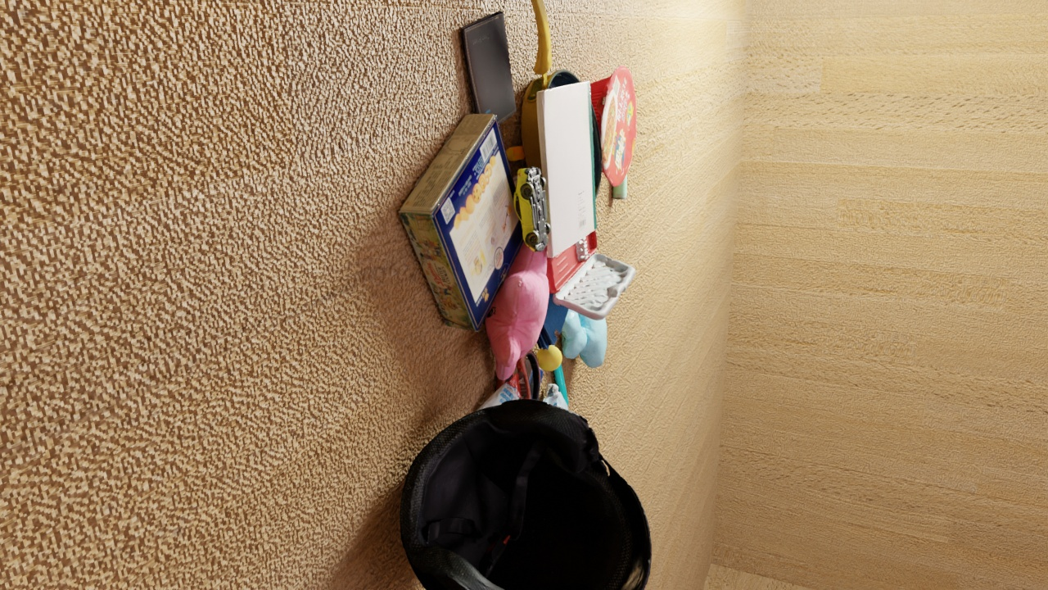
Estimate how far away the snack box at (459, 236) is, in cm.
86.8
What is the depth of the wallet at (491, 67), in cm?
89.7
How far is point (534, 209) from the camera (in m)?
0.906
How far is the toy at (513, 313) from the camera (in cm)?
96.8
